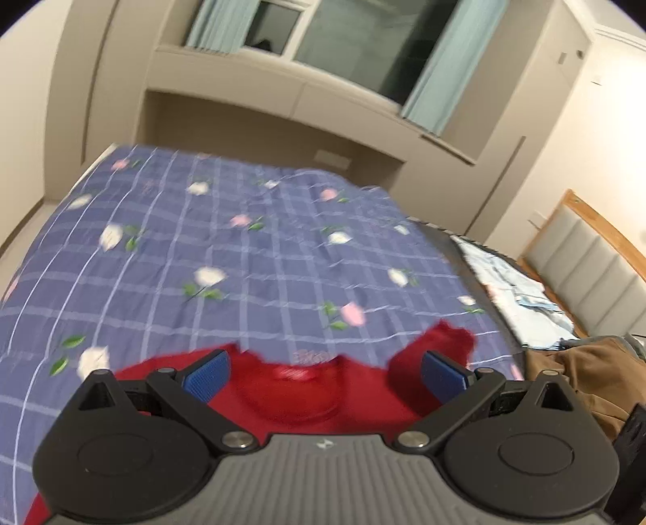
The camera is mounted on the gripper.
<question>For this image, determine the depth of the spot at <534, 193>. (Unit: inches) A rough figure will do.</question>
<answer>67</answer>
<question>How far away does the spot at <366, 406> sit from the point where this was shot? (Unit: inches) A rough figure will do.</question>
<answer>15</answer>
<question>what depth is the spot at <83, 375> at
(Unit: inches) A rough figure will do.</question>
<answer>9</answer>
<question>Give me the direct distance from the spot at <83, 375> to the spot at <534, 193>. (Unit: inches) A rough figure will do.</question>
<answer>94</answer>
